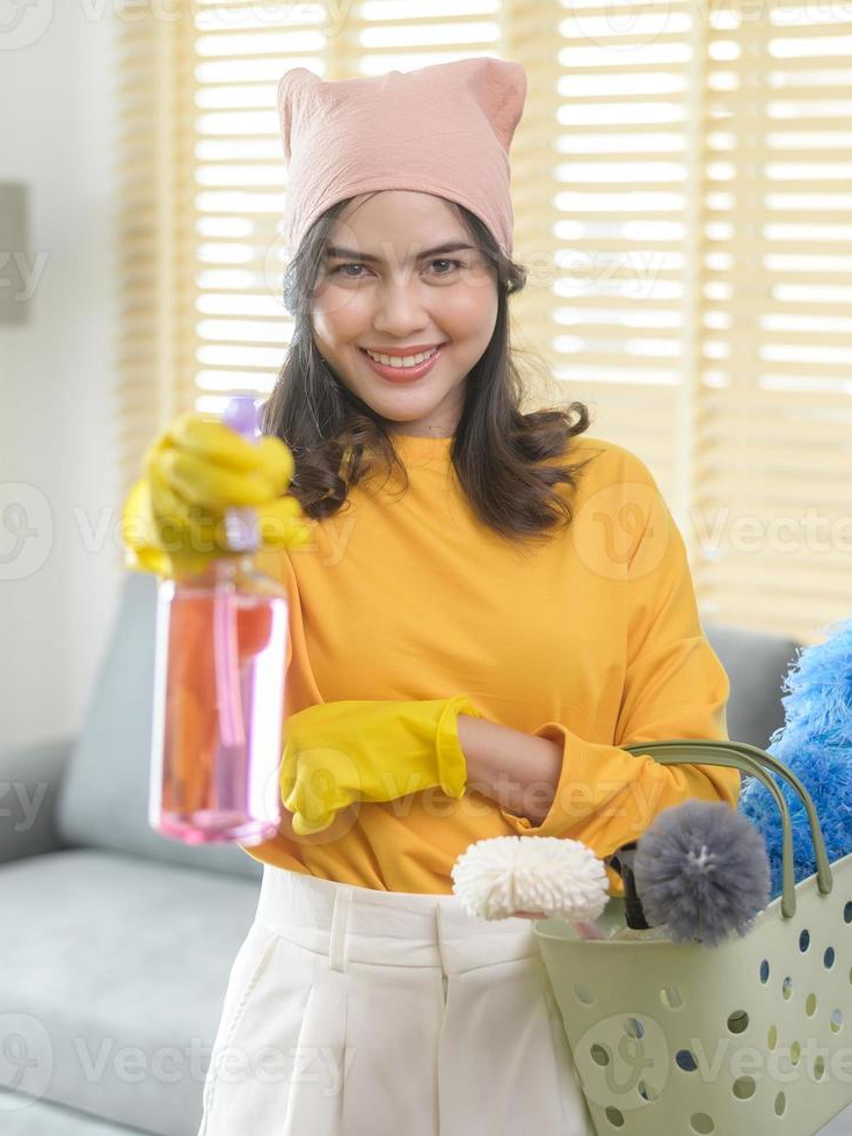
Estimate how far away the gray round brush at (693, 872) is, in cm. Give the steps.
Edges: (701, 800), (701, 944)
Actual span parallel to the image plane ≈ 9.0 cm
Span in pixels = 944 - 800 = 144 px
Focal length ≈ 1690 px
Depth = focal length · actual span / span in pixels = 1690 · 9.0 / 144 = 105.6 cm
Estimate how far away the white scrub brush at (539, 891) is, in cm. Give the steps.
Edges: (450, 874), (610, 898)
Actual span parallel to the image plane ≈ 10.2 cm
Span in pixels = √((610 - 450)² + (898 - 874)²) = 162 px
Depth = focal length · actual span / span in pixels = 1690 · 10.2 / 162 = 106.4 cm
